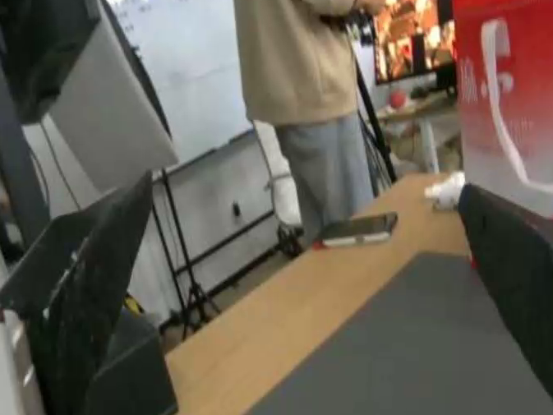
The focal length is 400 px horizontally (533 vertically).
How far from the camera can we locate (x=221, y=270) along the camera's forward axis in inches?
124.58

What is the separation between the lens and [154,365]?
0.473m

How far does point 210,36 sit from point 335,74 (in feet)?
6.072

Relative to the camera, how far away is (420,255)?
63.2 centimetres

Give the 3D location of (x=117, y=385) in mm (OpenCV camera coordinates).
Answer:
(-177, 149, 445)

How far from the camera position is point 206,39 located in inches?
112.82

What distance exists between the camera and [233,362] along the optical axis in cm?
56.4

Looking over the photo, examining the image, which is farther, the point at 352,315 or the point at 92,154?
the point at 92,154

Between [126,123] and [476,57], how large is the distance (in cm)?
140.5

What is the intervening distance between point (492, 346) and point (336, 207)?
1012 millimetres

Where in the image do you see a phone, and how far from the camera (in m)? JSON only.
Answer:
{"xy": [357, 229], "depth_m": 0.784}

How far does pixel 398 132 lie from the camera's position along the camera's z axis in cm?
189.0

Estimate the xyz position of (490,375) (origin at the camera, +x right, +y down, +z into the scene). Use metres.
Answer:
(0.208, 0.122, 0.390)

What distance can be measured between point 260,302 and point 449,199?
1.284 ft

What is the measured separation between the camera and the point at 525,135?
0.415 m

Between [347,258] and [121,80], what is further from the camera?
[121,80]

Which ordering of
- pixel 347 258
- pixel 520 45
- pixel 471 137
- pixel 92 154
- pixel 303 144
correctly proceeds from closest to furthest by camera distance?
pixel 520 45 < pixel 471 137 < pixel 347 258 < pixel 303 144 < pixel 92 154

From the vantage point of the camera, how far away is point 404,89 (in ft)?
6.420
